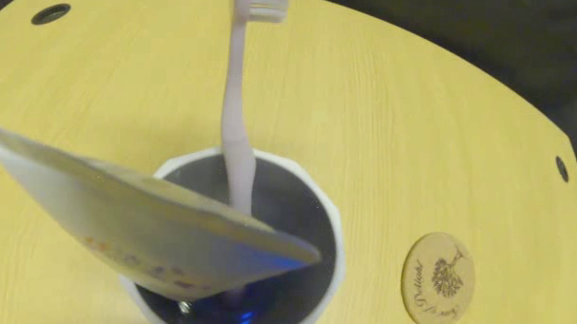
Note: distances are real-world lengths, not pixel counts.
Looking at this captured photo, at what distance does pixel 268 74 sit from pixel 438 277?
0.291 meters

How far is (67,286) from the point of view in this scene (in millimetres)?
153

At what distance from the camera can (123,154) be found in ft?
0.717

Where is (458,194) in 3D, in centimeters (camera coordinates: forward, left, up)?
(31.0, -20.0, -3.4)

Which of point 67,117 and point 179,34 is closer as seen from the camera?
point 67,117

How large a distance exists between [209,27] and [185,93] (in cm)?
13.1

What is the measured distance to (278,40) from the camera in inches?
13.54

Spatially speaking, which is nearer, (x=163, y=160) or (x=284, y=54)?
(x=163, y=160)

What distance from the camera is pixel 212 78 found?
0.284 m

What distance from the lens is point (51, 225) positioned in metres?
0.171

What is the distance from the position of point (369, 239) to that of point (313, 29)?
310mm

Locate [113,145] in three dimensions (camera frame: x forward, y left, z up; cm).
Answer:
(22.0, 14.3, 1.9)

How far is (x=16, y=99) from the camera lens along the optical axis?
0.691 feet

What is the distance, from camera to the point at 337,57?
0.358 metres

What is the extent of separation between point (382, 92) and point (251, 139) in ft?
0.613

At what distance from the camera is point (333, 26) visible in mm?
399

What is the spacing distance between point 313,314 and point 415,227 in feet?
0.683

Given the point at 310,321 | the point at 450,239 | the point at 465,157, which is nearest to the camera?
the point at 310,321

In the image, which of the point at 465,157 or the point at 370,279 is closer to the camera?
the point at 370,279

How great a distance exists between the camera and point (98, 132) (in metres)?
0.221

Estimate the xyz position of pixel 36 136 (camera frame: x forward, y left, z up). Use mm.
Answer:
(201, 221, 36)

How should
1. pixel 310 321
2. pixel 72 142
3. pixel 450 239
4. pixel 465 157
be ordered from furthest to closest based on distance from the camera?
pixel 465 157
pixel 450 239
pixel 72 142
pixel 310 321

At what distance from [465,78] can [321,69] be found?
0.308 meters
